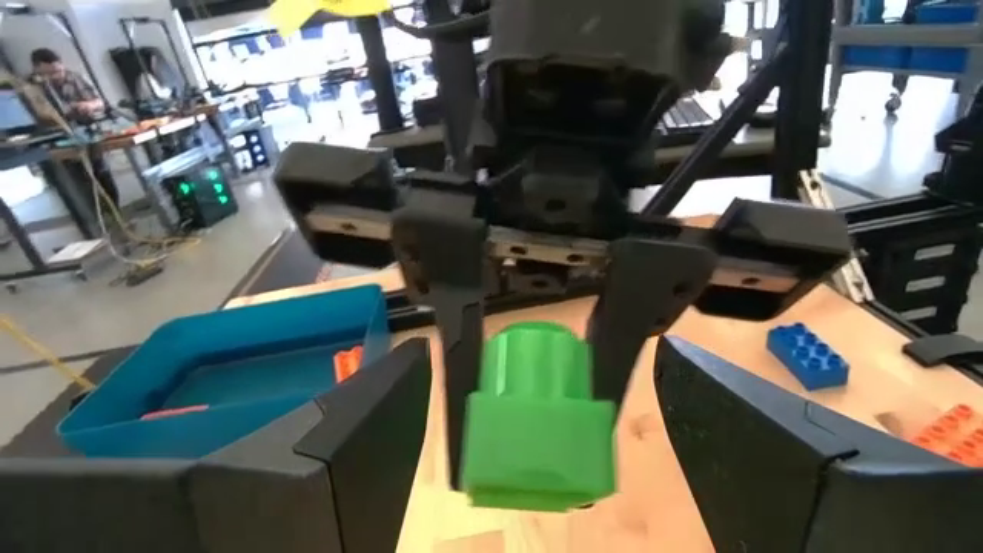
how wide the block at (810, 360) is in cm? Roughly 3.7 centimetres
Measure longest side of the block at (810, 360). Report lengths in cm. Roughly 6.5 centimetres
